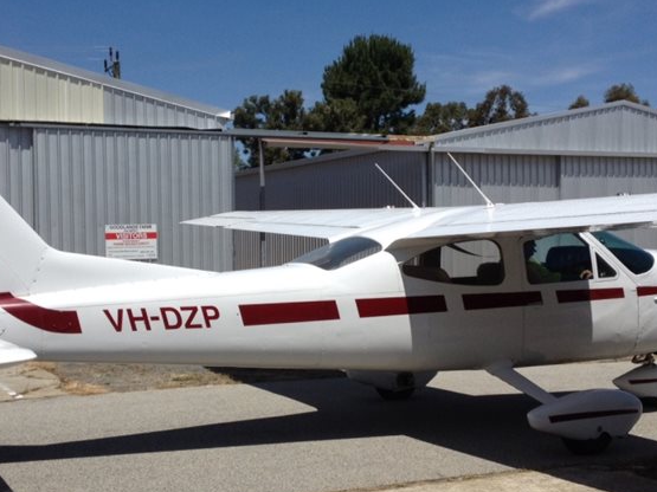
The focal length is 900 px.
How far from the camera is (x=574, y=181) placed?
70.5 ft

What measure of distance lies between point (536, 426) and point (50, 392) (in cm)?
587

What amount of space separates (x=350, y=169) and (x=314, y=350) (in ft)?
48.3

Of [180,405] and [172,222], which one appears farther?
[172,222]

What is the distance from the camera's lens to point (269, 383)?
11.0 metres

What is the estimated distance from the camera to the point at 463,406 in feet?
31.8

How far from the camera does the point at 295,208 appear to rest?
25866 millimetres

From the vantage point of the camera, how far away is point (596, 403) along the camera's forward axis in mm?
7535

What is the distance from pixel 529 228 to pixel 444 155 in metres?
12.5

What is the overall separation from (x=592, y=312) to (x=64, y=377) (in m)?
6.73

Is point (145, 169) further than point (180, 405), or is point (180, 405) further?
point (145, 169)

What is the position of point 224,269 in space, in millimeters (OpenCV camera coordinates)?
(-2039, 450, 17683)

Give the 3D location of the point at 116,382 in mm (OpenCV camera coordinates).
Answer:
(-2619, 1689, 11168)

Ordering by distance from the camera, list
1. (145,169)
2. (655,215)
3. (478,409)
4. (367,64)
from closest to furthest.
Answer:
(655,215), (478,409), (145,169), (367,64)

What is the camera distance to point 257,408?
947 centimetres

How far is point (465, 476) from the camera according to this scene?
6.89m

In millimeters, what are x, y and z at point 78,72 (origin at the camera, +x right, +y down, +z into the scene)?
(-4732, -3286, 17023)

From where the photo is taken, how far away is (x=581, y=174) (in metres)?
21.6

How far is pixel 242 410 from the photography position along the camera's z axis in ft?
30.6

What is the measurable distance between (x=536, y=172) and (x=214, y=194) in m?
7.84

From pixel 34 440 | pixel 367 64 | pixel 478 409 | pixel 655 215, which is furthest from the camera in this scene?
pixel 367 64

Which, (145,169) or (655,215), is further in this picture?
(145,169)

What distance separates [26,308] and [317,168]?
681 inches
